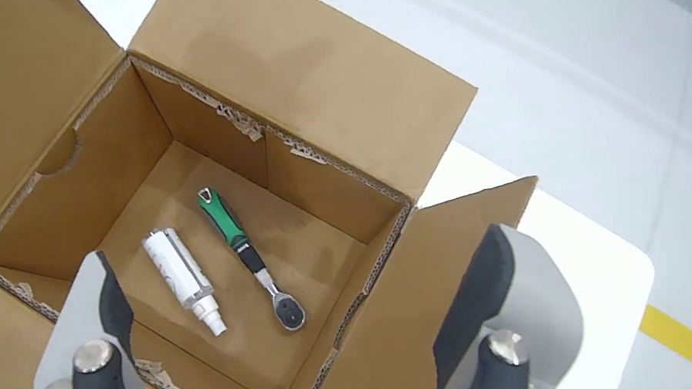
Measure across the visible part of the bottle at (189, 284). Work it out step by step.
Physical size ≈ 13.8 cm
Opposite edges: (154, 231), (222, 333)
Size in pixels = √((222 − 154)² + (333 − 231)²) = 123 px
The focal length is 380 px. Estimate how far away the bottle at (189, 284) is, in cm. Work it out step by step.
Distance from the camera = focal length × physical size ÷ size in pixels = 380 × 13.8 ÷ 123 = 42.6 cm
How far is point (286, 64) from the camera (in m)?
0.333
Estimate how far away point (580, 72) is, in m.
1.385
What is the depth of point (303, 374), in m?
0.407
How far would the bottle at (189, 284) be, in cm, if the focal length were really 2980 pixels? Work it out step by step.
Distance from the camera = focal length × physical size ÷ size in pixels = 2980 × 13.8 ÷ 123 = 334.3 cm
